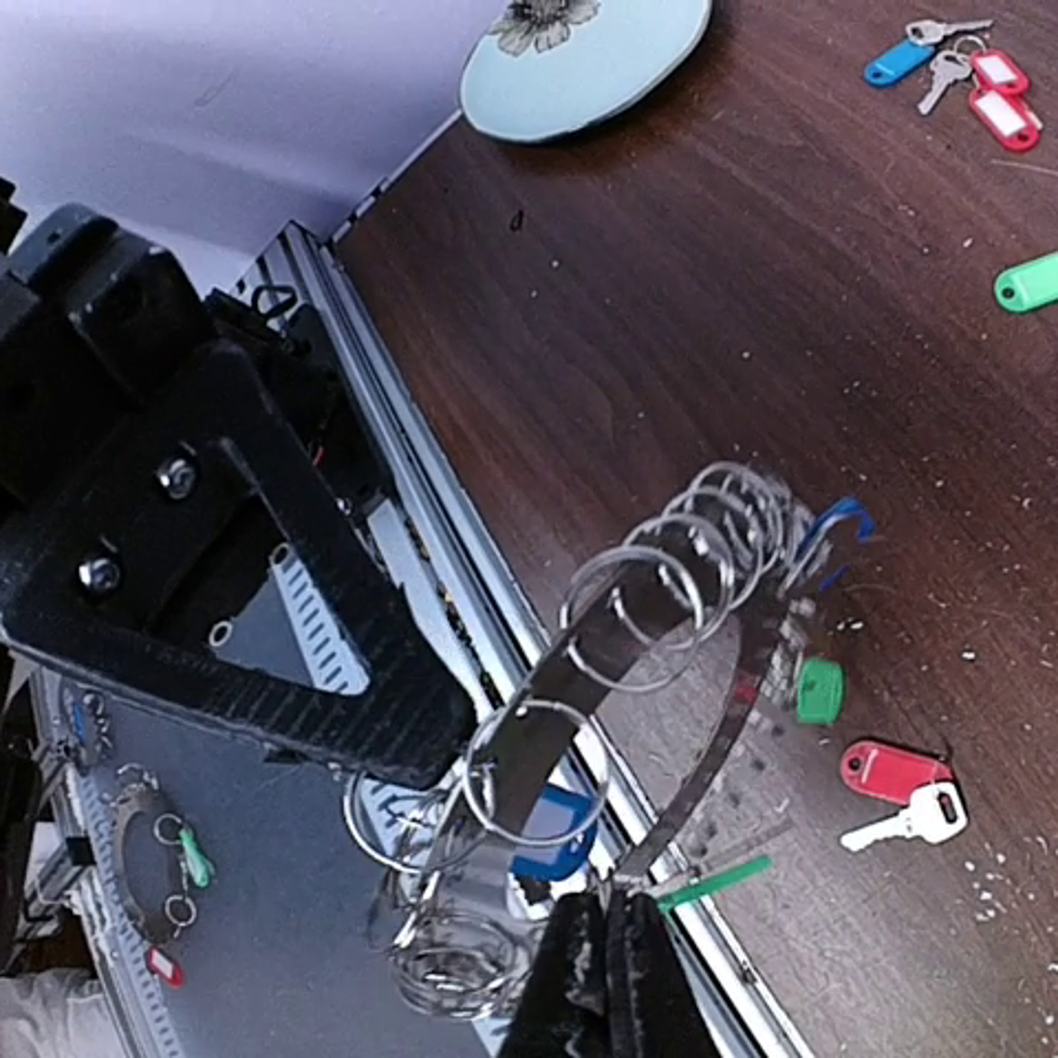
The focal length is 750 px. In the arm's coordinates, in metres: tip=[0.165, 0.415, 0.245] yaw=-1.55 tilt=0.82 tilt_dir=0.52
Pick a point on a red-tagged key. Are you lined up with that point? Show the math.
Red-tagged key: at (878, 770)
Going straight down, the gripper lands at: (857, 789)
Gap right in the picture ≈ 0.009 m
Gap up in the picture ≈ 0.008 m
Picture right, in the arm's axes = (cos(yaw), sin(yaw)) = (cos(-1.55), sin(-1.55)) = (0.021, -1.000)
Picture up, in the arm's axes = (-sin(yaw), cos(yaw)) = (1.000, 0.021)
Move = gap right * picture right + gap up * picture up = 0.009 * (0.021, -1.000) + 0.008 * (1.000, 0.021) = (0.008, -0.009) m
Target = tip + move = (0.165, 0.415) + (0.008, -0.009) = (0.173, 0.406) m
Length of the move = sqrt(0.008^2 + (-0.009)^2) = 0.012 m
Lined up (within 0.02 m)? 0.012 < 0.02, so yes
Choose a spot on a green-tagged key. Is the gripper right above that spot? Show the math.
Green-tagged key: at (1054, 276)
Going straight down, the gripper lands at: (857, 789)
Gap right in the picture ≈ 0.124 m
Gap up in the picture ≈ 0.215 m
Picture right, in the arm's axes = (cos(yaw), sin(yaw)) = (cos(-1.55), sin(-1.55)) = (0.021, -1.000)
Picture up, in the arm's axes = (-sin(yaw), cos(yaw)) = (1.000, 0.021)
Move = gap right * picture right + gap up * picture up = 0.124 * (0.021, -1.000) + 0.215 * (1.000, 0.021) = (0.218, -0.119) m
Target = tip + move = (0.165, 0.415) + (0.218, -0.119) = (0.383, 0.296) m
Length of the move = sqrt(0.218^2 + (-0.119)^2) = 0.248 m
Lined up (within 0.02 m)? 0.248 >= 0.02, so no
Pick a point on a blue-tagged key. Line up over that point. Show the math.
Blue-tagged key: at (907, 56)
Going straight down, the gripper lands at: (857, 789)
Gap right in the picture ≈ 0.091 m
Gap up in the picture ≈ 0.381 m
Picture right, in the arm's axes = (cos(yaw), sin(yaw)) = (cos(-1.55), sin(-1.55)) = (0.021, -1.000)
Picture up, in the arm's axes = (-sin(yaw), cos(yaw)) = (1.000, 0.021)
Move = gap right * picture right + gap up * picture up = 0.091 * (0.021, -1.000) + 0.381 * (1.000, 0.021) = (0.383, -0.083) m
Target = tip + move = (0.165, 0.415) + (0.383, -0.083) = (0.548, 0.332) m
Length of the move = sqrt(0.383^2 + (-0.083)^2) = 0.392 m
Lined up before the move (within 0.02 m)? 0.392 >= 0.02, so no
